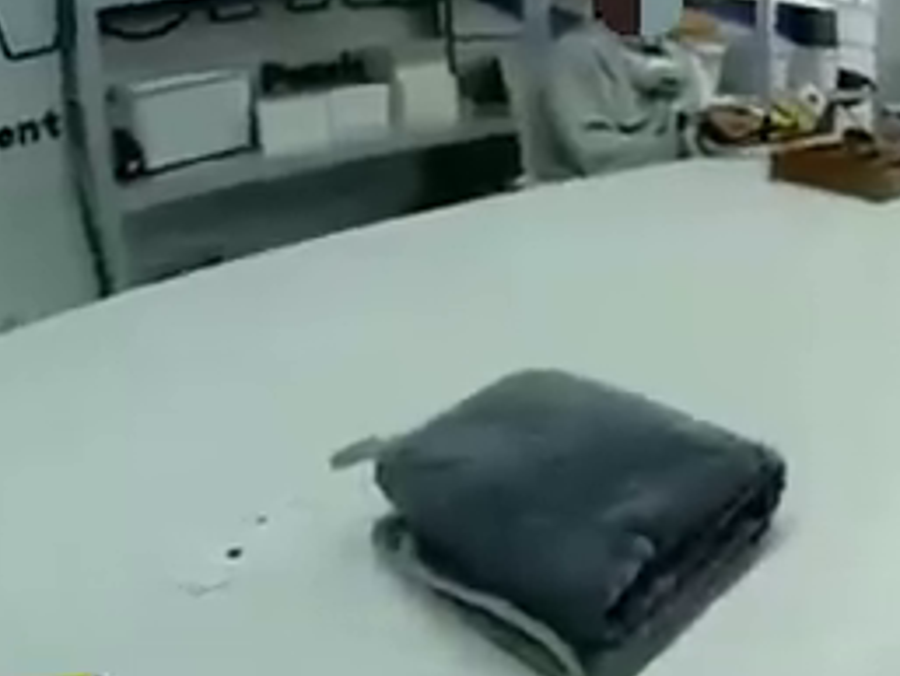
check: width of the dark grey towel seen at x=579, y=516 < 1 foot? Answer: yes
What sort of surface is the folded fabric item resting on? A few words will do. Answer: A plain, pale tabletop
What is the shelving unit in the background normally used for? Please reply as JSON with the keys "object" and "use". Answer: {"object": "shelving unit", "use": "storing and organising things"}
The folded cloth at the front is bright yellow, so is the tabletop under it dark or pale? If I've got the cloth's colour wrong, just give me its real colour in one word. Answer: Grey
Camera-to-dark grey towel seen at x=579, y=516 range, in feet? Answer: Looking through the camera, the dark grey towel seen at x=579, y=516 is about 1.1 feet away.
